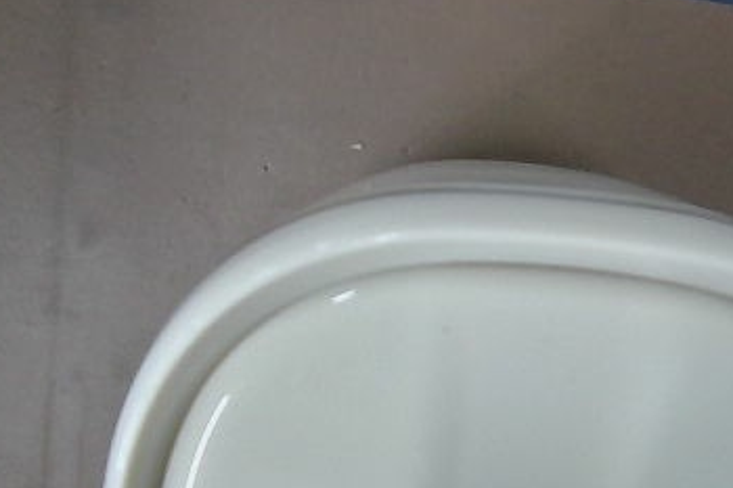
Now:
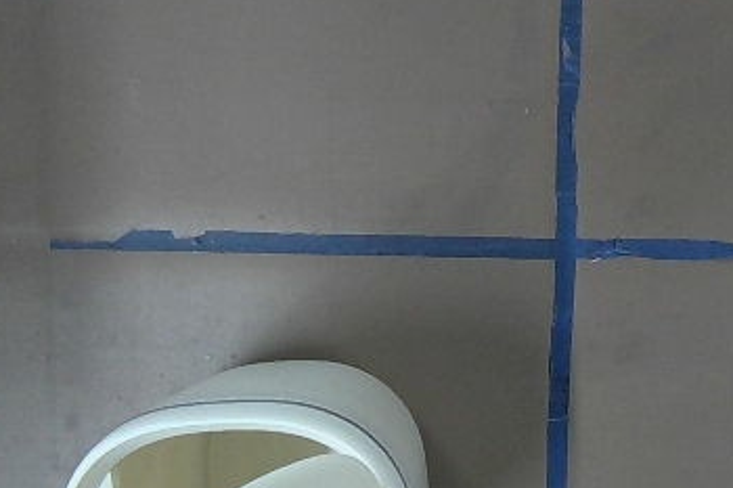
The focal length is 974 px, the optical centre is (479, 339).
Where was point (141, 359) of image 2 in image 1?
[233, 132]
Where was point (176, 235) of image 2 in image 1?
out of view
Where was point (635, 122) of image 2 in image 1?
out of view
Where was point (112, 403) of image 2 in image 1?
[168, 207]
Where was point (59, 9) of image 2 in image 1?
out of view
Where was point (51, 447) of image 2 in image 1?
[46, 272]
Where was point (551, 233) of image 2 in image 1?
out of view
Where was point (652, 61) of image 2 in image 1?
out of view
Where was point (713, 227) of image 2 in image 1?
out of view
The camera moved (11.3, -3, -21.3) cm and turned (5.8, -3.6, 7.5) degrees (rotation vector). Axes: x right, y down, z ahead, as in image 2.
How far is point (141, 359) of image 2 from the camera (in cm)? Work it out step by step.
In image 1: (233, 132)
Lens distortion: small
Corrected for the turn = (233, 132) rotated by (-5.8, 3.6, -7.5) degrees = (282, 264)
Disparity in x = 282 - 141 = 141 px
Pixels from centre = 282 - 479 = -197 px
Depth = (focal length * move right - pixels from centre * move ahead) / disparity = (974 * 11.3 - (-197) * (-21.3)) / 141 = (11006.2 - 4196.1) / 141 = 6810.1 / 141 = 48.3 cm
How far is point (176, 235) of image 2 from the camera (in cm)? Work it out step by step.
In image 1: out of view, so can't triangulate
Depth ≈ 47.2 cm
